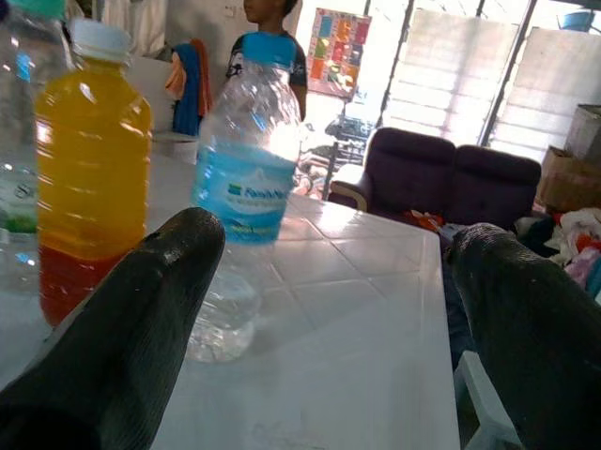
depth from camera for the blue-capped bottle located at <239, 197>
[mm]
approximately 211 mm

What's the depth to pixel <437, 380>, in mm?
approximately 314 mm

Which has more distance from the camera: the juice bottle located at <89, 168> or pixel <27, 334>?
pixel <27, 334>

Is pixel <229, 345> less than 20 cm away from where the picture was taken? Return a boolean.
false

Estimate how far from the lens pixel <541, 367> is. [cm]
approximately 6.7 cm

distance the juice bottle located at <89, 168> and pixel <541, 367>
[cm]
approximately 22.5 cm

